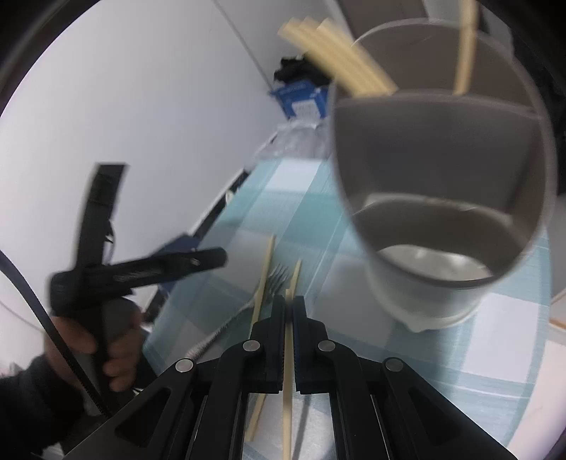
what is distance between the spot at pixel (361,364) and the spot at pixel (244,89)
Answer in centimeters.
about 123.8 cm
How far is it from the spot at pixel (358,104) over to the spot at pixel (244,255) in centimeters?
about 21.5 cm
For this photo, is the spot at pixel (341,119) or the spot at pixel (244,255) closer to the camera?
the spot at pixel (341,119)
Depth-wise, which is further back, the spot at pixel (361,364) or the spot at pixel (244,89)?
the spot at pixel (244,89)
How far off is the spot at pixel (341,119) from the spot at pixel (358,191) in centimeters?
about 3.6 cm
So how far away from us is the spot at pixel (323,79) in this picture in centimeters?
about 88.6 cm
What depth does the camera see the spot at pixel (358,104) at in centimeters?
about 8.2 cm
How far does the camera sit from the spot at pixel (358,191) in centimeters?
about 9.9 cm
